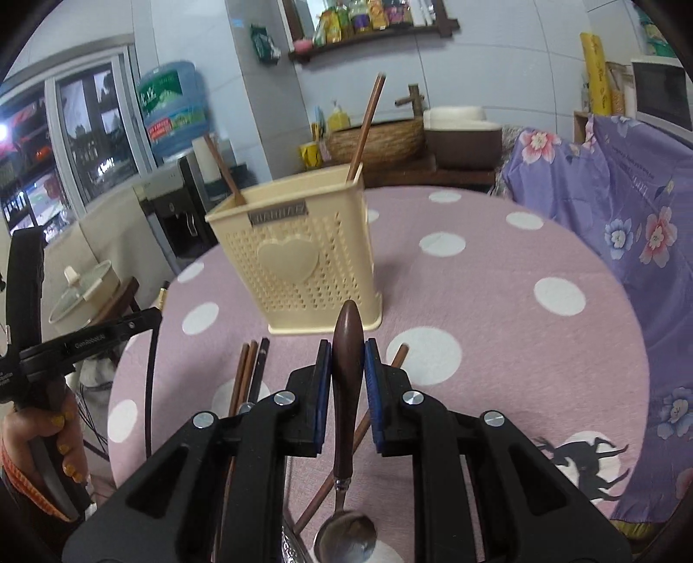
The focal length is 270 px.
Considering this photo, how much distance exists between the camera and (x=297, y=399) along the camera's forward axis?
0.08 metres

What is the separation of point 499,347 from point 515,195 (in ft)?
1.91

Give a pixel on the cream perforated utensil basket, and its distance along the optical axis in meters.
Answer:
(299, 264), 0.232 meters

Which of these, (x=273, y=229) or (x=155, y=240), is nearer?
(x=273, y=229)

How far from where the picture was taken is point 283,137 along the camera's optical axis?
99.7 centimetres

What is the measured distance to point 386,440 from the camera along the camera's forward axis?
6.3 cm

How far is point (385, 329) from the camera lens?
0.27 meters

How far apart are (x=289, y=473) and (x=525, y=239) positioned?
1.390ft

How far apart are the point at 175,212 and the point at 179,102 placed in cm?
43.8

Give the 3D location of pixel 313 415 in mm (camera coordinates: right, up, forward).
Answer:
(-10, -40, 72)

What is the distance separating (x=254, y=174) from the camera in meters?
0.98

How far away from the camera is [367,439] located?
7.10 inches

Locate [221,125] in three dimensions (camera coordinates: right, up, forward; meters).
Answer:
(-0.518, 0.632, 0.873)

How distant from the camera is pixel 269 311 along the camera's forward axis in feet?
0.93

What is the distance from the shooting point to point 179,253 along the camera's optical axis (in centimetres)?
102.3

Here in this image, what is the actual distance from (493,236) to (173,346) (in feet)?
1.67

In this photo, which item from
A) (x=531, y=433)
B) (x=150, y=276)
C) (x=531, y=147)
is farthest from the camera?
(x=150, y=276)

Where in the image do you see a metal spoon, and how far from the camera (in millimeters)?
[348,342], 115 millimeters

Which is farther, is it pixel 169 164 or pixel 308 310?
pixel 169 164

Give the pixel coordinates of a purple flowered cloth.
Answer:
[628, 225]
